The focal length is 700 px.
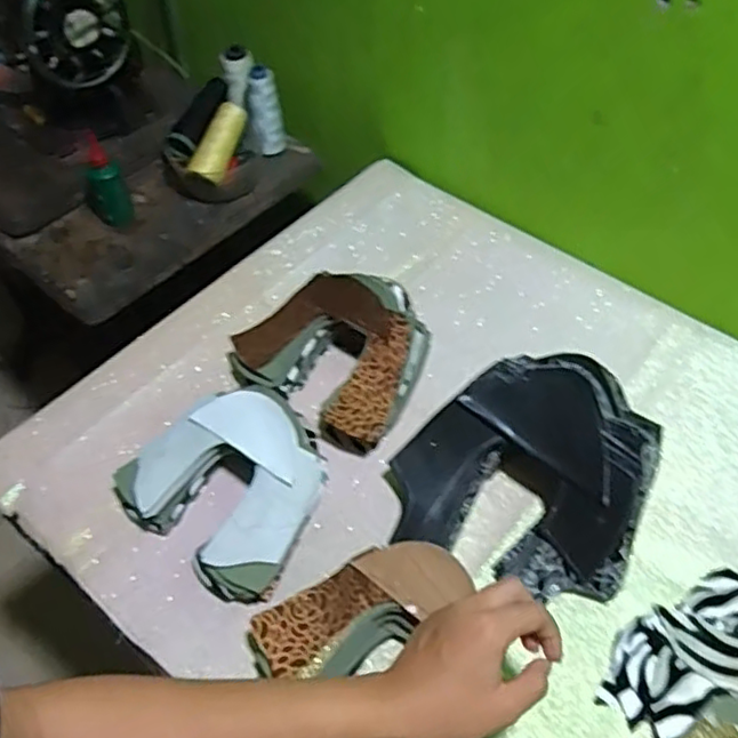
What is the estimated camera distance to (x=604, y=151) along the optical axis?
701 mm

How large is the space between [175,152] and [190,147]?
19mm

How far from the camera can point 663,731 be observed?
0.502m

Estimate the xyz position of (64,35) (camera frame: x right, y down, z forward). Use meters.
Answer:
(-0.357, -0.391, 0.819)

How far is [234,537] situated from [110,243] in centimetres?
45.2

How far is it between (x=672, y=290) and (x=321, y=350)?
38.7 cm

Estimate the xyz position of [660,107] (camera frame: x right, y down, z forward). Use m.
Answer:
(0.262, -0.235, 0.639)

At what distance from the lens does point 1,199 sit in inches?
33.58

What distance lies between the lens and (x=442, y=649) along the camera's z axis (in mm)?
419

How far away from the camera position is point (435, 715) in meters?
0.400

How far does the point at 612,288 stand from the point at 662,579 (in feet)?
1.087

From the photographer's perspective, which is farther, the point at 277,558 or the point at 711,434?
the point at 711,434

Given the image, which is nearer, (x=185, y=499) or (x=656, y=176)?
(x=185, y=499)

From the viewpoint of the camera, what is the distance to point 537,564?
0.566 m

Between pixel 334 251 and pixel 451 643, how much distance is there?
0.504 m

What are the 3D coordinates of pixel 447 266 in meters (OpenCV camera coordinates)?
(0.090, -0.118, 0.811)

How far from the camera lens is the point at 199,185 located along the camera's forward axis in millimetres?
887

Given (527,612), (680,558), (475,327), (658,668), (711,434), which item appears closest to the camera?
(527,612)

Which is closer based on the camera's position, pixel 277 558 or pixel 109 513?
pixel 277 558

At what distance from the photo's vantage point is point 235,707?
14.73 inches

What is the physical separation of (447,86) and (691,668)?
0.630m

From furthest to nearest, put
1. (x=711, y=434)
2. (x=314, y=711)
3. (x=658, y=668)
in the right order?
1. (x=711, y=434)
2. (x=658, y=668)
3. (x=314, y=711)

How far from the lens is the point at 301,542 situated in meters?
0.601
